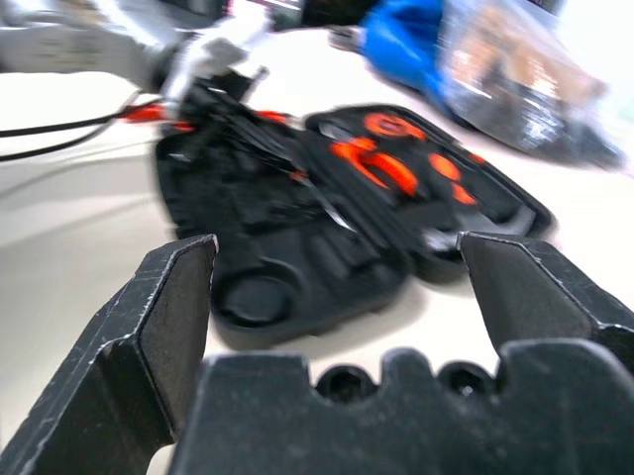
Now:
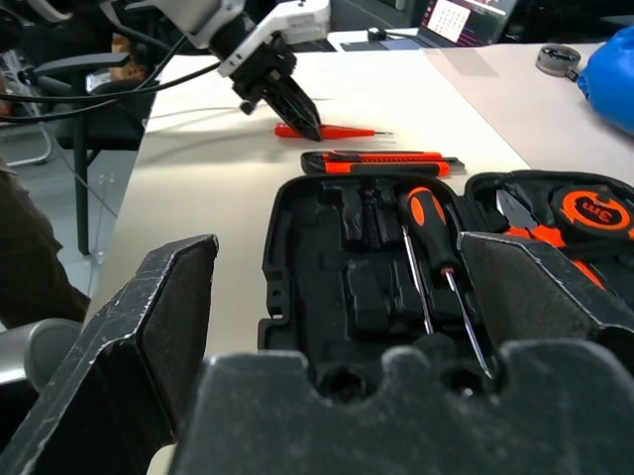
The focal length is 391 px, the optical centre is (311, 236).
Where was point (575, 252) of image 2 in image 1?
[384, 150]
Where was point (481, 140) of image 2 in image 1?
[305, 98]
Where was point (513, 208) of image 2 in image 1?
[340, 134]
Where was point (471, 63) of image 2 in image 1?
[280, 45]
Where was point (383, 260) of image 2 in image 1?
[258, 184]
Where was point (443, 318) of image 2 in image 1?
[313, 204]
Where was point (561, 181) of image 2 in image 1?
[365, 112]
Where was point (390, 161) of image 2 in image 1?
hidden
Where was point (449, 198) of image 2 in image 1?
[293, 134]
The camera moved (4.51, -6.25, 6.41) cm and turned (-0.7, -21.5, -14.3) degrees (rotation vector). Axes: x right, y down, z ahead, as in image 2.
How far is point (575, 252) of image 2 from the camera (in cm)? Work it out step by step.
Same point in image 1: (384, 150)
Lens distortion: small
With the camera's turn undone = (384, 150) rotated by (0.7, 21.5, 14.3) degrees = (580, 175)
Shift in y = 175 - 252 = -77 px
Pixels from centre = 175 - 236 = -61 px
Depth = (focal length * move down - pixels from centre * move ahead) / shift = (391 * (-6.25) - (-61) * 6.41) / (-77) = (-2443.75 - (-391.01)) / (-77) = -2052.74 / (-77) = 26.7 cm
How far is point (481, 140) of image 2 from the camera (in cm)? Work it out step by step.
Same point in image 1: (305, 98)
Lens distortion: small
With the camera's turn undone = (305, 98) rotated by (0.7, 21.5, 14.3) degrees = (497, 103)
Shift in y = 103 - 140 = -37 px
Pixels from centre = 103 - 236 = -133 px
Depth = (focal length * move down - pixels from centre * move ahead) / shift = (391 * (-6.25) - (-133) * 6.41) / (-37) = (-2443.75 - (-852.53)) / (-37) = -1591.22 / (-37) = 43.0 cm
